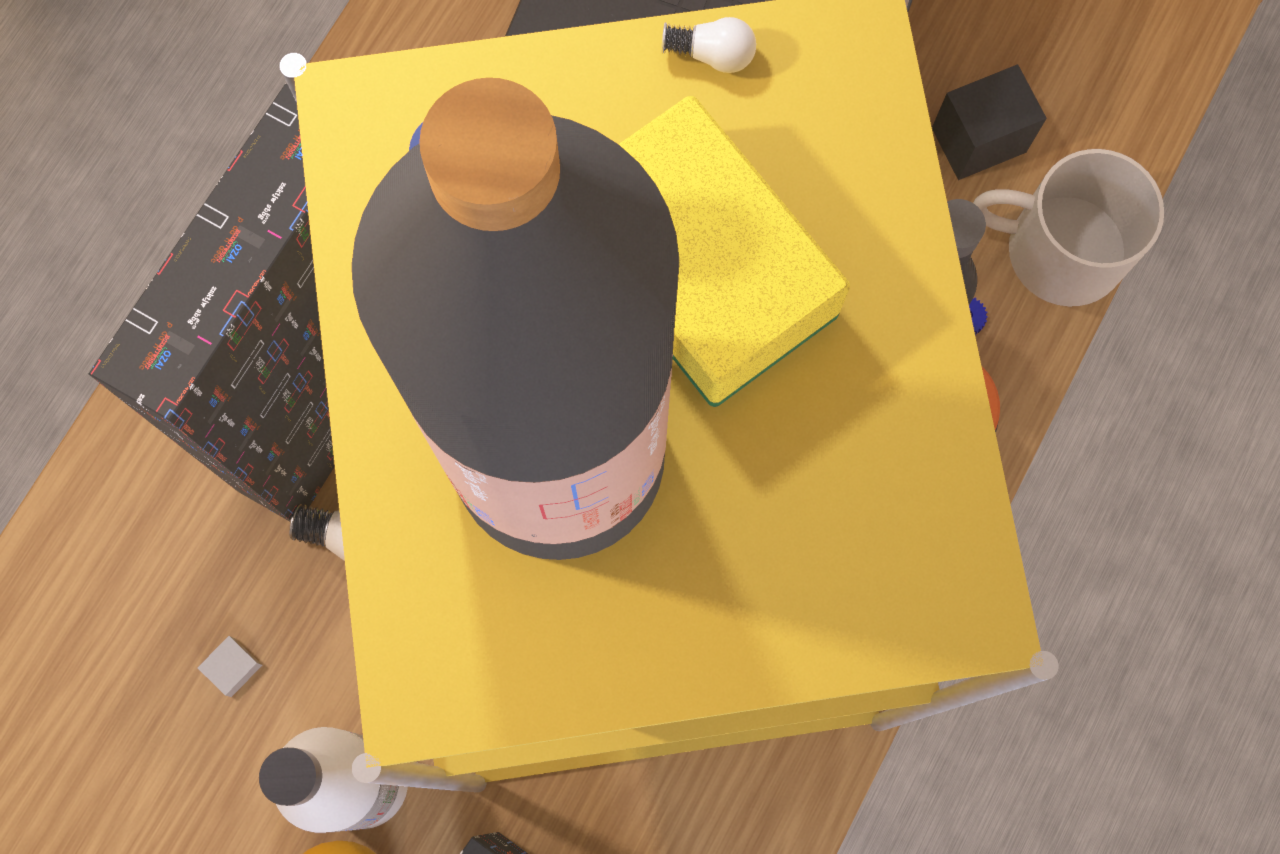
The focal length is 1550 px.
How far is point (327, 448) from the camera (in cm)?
104.8
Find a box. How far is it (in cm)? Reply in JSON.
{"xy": [238, 330], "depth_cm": 80.4}
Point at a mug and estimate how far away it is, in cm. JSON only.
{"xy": [1085, 221], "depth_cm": 112.6}
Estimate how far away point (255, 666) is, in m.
1.04
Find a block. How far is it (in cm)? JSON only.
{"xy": [988, 122], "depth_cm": 108.6}
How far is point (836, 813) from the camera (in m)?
1.03
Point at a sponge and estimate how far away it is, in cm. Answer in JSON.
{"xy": [733, 256], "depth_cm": 62.0}
